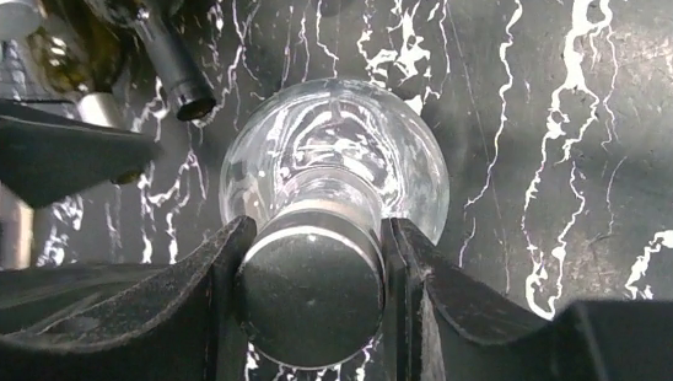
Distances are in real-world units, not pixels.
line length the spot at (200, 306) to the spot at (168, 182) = 40 centimeters
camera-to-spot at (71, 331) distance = 7 centimeters
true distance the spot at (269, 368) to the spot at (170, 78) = 23 centimeters
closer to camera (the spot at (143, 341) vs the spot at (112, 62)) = the spot at (143, 341)
